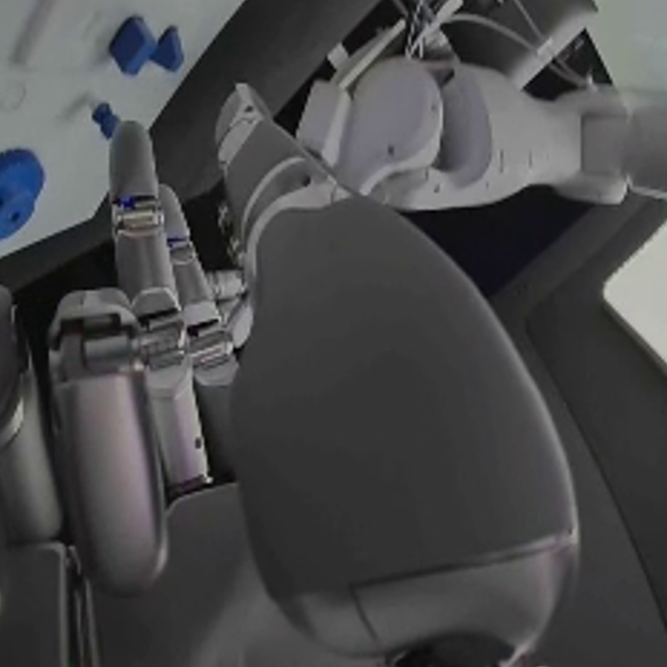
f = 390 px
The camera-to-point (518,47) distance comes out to 1.230 m.
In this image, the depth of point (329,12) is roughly 0.426 m.
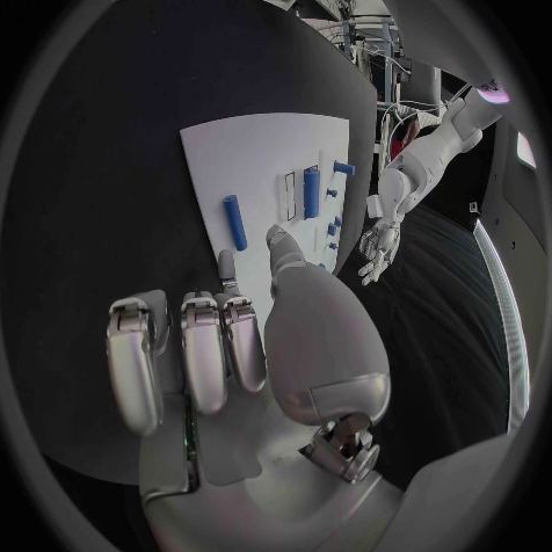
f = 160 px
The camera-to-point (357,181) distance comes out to 0.463 m.
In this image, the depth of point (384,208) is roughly 0.345 m.
